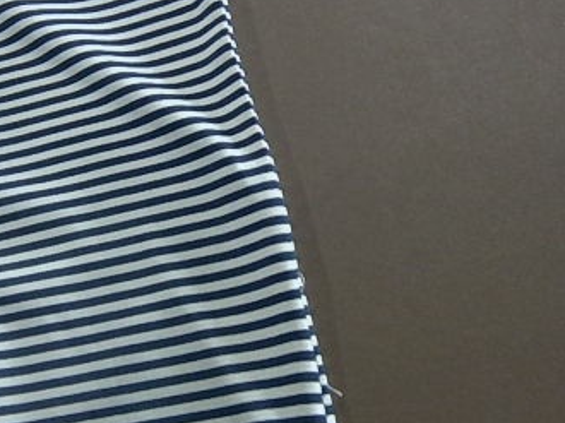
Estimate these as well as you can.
Measured from the camera, the closer of the point at x=144, y=26 and the point at x=514, y=346 is the point at x=514, y=346.
Taking the point at x=339, y=374 as the reference, the point at x=139, y=101 is farther away by 4 centimeters.
Measured from the camera, the point at x=86, y=413 is 27 centimeters away.
The depth of the point at x=38, y=331 is 28 centimeters.
